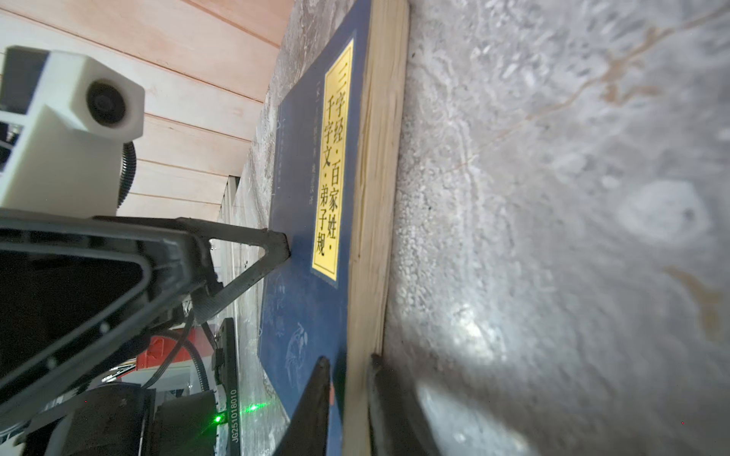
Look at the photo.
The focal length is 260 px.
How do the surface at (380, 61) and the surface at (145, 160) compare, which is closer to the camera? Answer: The surface at (380, 61)
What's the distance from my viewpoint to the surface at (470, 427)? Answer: 6.9 centimeters
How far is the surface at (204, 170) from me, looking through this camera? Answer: 41.7 centimeters
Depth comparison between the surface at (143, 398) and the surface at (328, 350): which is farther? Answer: The surface at (143, 398)
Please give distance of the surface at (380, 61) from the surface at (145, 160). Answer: 41.7 centimeters
